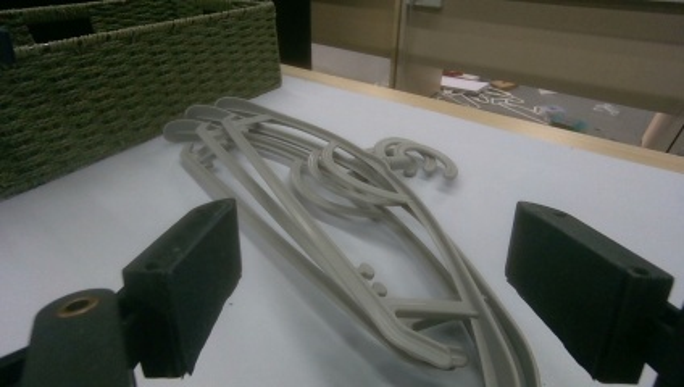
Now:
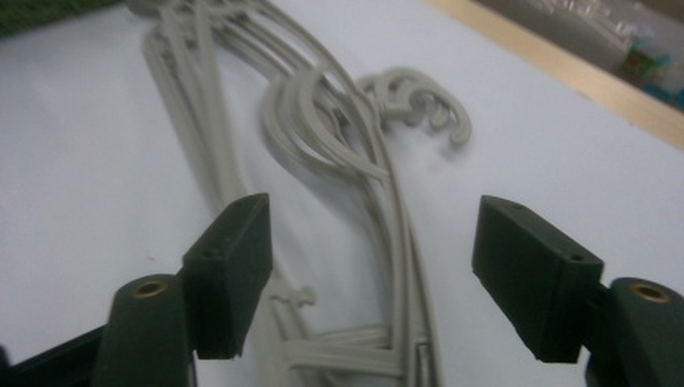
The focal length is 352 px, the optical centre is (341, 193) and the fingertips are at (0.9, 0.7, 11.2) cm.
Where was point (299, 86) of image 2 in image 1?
[319, 156]
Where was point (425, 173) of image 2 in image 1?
[433, 204]
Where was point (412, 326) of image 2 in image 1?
[474, 288]
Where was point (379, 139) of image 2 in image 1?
[394, 178]
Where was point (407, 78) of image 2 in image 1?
[397, 142]
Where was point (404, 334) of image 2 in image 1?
[469, 293]
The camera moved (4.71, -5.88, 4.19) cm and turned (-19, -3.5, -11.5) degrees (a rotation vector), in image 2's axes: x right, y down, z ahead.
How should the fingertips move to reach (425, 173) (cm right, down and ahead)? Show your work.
In image 1: (433, 204)
Lens distortion: small
Corrected for the turn = (433, 204) rotated by (19, 3.5, 11.5) degrees = (468, 106)
Parallax in y = 106 - 173 = -67 px
Pixels from centre = 106 - 193 = -87 px
Depth = (focal length * move down - pixels from centre * move ahead) / parallax = (352 * (-5.88) - (-87) * 4.19) / (-67) = (-2069.76 - (-364.53)) / (-67) = -1705.23 / (-67) = 25.5 cm
Right of the camera = (x - centre x) * depth / focal length = (425 - 341) * 25.5 / 352 = 6.1 cm
Down from the camera = (y - centre y) * depth / focal length = (173 - 193) * 25.5 / 352 = -1.4 cm
Offset = (right, down, depth) - fingertips = (6.1, -1.4, 25.5) - (0.9, 0.7, 11.2) = (5.2, -2.1, 14.3) cm
Would the fingertips close on that exact spot? no
